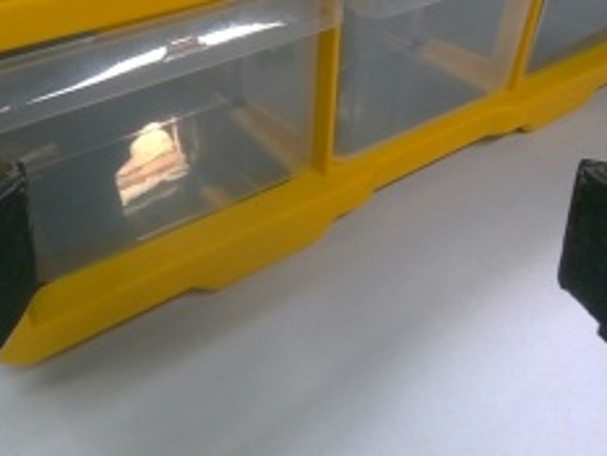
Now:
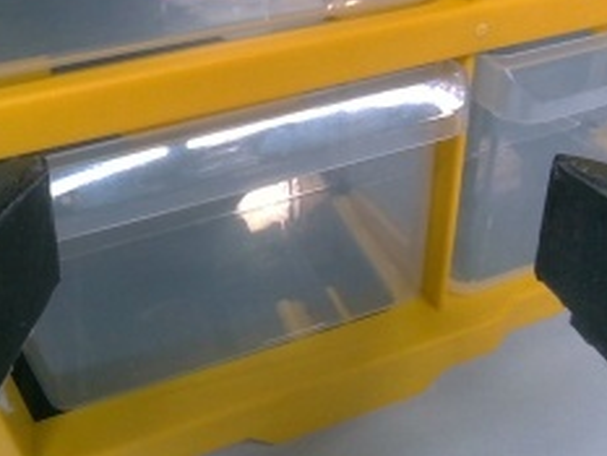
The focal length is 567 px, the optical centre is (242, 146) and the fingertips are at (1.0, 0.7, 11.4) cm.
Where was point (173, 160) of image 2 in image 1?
[136, 50]
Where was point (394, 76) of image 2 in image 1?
out of view
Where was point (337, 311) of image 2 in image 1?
[250, 186]
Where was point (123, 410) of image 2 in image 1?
[92, 277]
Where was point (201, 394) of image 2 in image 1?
[152, 258]
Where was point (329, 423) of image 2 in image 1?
[250, 271]
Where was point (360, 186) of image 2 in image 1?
[254, 98]
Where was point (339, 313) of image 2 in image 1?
[252, 188]
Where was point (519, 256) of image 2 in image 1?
[380, 130]
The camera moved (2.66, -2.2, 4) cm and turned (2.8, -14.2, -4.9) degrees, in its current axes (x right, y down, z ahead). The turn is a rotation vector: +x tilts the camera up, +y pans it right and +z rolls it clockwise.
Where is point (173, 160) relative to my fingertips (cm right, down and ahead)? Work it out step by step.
Match in image 1: (136, 50)
Lens distortion: small
With the camera's turn undone = (136, 50) rotated by (-2.8, 14.2, 4.9) degrees = (285, 77)
Parallax in x = 285 - 173 = 112 px
Pixels from centre = 285 - 242 = 43 px
Depth = (focal length · move right - pixels from centre · move ahead) / parallax = (567 · 2.66 - 43 · 4) / 112 = (1508.22 - 172) / 112 = 1336.22 / 112 = 11.9 cm
Right of the camera = (x - centre x) · depth / focal length = (173 - 242) · 11.9 / 567 = -1.4 cm
Down from the camera = (y - centre y) · depth / focal length = (160 - 146) · 11.9 / 567 = 0.3 cm
From the fingertips = (right, down, depth) - fingertips = (-1.4, 0.3, 11.9) - (1.0, 0.7, 11.4) = (-2.4, -0.4, 0.5) cm
Would the fingertips close on that exact spot? maybe
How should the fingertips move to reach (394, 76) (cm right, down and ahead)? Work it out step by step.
Match in image 1: out of view, so can't triangulate
Depth ≈ 12.7 cm
Right of the camera = (x - centre x) · depth / focal length = (394 - 242) · 12.7 / 567 = 3.4 cm
Down from the camera = (y - centre y) · depth / focal length = (76 - 146) · 12.7 / 567 = -1.6 cm
From the fingertips = (right, down, depth) - fingertips = (3.4, -1.6, 12.7) - (1.0, 0.7, 11.4) = (2.4, -2.3, 1.3) cm
Would the fingertips close on that exact spot? no
